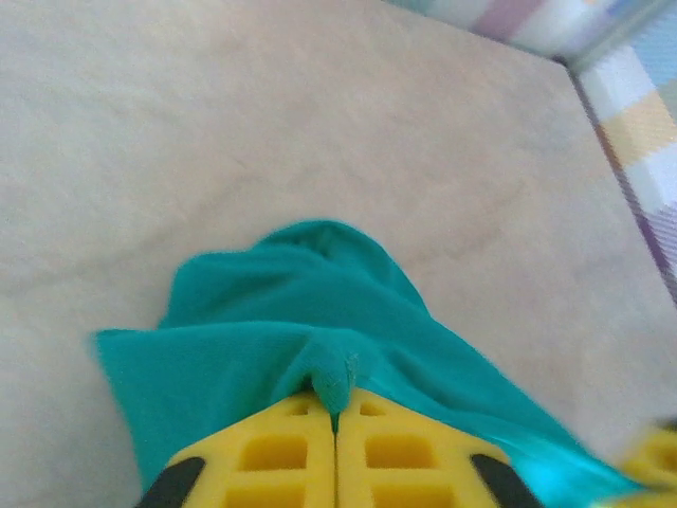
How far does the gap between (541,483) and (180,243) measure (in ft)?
0.766

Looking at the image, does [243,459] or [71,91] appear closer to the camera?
[243,459]

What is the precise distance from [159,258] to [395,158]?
242mm

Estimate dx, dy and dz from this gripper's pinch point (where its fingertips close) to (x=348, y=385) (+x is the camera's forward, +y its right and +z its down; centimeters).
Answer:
(-1.0, 0.2, -0.9)

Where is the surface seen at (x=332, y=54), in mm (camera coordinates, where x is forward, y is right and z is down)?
(418, 0, -203)

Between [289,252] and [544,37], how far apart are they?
634 mm

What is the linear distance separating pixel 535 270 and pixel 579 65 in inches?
19.17

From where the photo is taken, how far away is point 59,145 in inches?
10.26

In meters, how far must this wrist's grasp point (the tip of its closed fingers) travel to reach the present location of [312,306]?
0.166

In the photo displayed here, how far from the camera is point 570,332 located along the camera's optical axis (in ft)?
1.421

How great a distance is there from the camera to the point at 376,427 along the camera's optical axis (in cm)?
7.2

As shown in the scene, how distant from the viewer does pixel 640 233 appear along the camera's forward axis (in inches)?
23.40

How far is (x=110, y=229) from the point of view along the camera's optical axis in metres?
0.256

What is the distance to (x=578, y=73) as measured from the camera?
72.4 cm

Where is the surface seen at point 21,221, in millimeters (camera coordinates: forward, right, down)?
(235, -178, -19)

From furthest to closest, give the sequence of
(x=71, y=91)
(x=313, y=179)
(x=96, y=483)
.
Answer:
(x=313, y=179), (x=71, y=91), (x=96, y=483)

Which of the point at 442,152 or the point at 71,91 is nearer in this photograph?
the point at 71,91

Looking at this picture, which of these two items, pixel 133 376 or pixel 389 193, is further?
pixel 389 193

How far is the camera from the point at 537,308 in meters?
0.423

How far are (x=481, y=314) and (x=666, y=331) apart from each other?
329mm

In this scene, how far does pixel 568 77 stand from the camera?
68.0 cm

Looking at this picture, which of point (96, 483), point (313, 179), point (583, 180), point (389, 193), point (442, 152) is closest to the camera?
point (96, 483)

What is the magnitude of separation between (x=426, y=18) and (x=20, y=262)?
52.8cm

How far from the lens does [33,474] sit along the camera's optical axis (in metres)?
0.198

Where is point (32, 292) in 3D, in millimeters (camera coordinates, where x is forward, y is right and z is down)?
(225, -164, 20)

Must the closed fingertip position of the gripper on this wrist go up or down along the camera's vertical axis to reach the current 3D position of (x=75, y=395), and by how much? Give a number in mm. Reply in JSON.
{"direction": "down", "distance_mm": 39}

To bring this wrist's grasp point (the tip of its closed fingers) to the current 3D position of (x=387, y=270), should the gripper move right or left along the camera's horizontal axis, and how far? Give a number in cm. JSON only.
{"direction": "right", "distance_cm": 4.2}
